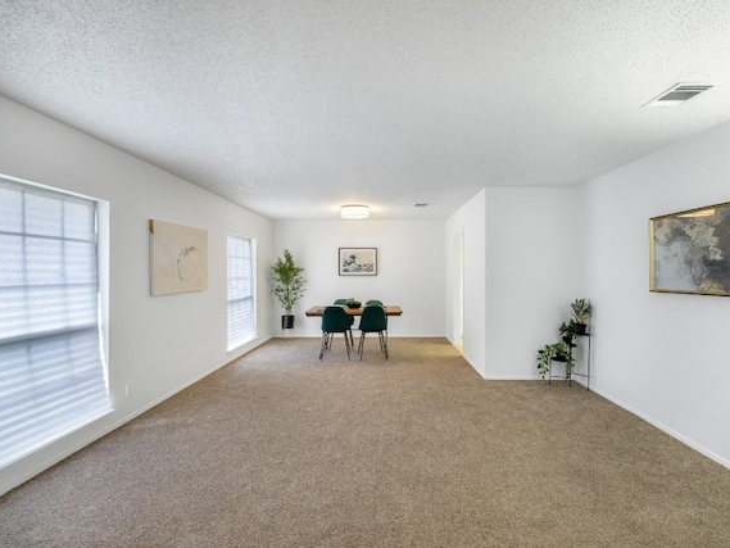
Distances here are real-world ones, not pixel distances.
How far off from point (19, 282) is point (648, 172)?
5277mm

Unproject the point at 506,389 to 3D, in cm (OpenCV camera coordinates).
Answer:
(170, 139, 415)

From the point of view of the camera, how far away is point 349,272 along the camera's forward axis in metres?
7.68

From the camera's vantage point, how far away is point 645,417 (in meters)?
3.22

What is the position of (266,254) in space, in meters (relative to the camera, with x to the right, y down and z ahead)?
(-2.00, -0.39, 7.32)

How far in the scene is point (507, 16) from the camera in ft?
4.95

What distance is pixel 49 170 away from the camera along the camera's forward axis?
8.87ft

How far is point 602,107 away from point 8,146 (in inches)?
155

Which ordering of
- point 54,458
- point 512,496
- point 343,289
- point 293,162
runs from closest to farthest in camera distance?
1. point 512,496
2. point 54,458
3. point 293,162
4. point 343,289

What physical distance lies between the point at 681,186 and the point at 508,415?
2.55 metres

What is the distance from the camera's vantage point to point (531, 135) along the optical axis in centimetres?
284

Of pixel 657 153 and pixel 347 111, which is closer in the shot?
pixel 347 111

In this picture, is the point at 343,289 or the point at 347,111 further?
the point at 343,289

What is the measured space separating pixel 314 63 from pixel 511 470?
9.48 feet

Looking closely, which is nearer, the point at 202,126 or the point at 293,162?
the point at 202,126

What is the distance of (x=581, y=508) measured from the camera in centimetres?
203

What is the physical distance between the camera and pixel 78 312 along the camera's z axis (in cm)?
303

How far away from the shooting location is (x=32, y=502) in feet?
7.44

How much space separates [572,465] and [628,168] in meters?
2.97

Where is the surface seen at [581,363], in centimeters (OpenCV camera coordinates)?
(277, 114, 435)

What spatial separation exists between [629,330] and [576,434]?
4.38 ft

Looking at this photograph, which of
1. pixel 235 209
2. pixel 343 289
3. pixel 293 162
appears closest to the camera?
pixel 293 162

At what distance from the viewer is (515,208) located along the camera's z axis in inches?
180
